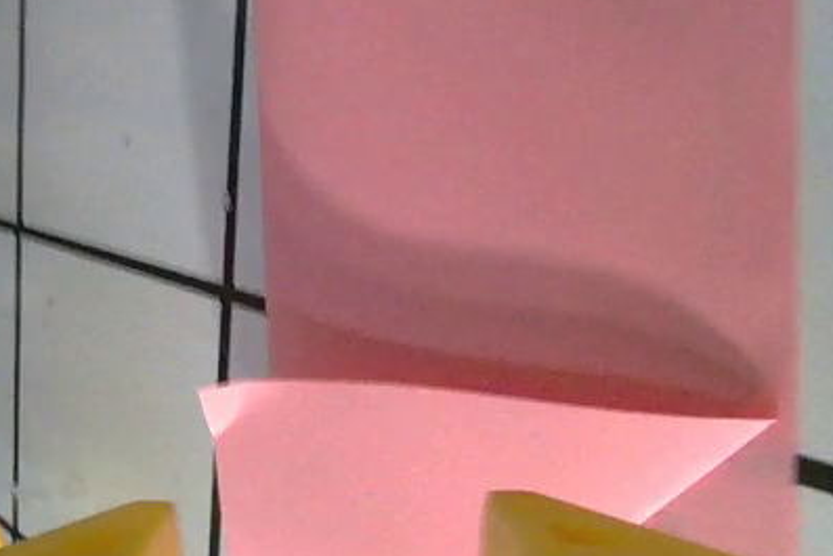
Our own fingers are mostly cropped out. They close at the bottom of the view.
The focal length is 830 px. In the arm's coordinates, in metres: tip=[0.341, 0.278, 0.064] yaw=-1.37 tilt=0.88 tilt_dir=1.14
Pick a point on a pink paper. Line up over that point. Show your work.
Pink paper: at (355, 483)
Going straight down, the gripper lands at: (558, 453)
Gap right in the image: about -0.042 m
Gap up in the image: about -0.012 m
Image right, in the arm's axes = (cos(yaw), sin(yaw)) = (cos(-1.37), sin(-1.37)) = (0.199, -0.980)
Image up, in the arm's axes = (-sin(yaw), cos(yaw)) = (0.980, 0.199)
Move = gap right * image right + gap up * image up = -0.042 * (0.199, -0.980) + (-0.012) * (0.980, 0.199) = (-0.020, 0.039) m
Goal = tip + move = (0.341, 0.278) + (-0.020, 0.039) = (0.321, 0.317) m
Length of the move = sqrt((-0.020)^2 + 0.039^2) = 0.044 m
Lined up already (within 0.02 m)? 0.044 >= 0.02, so no
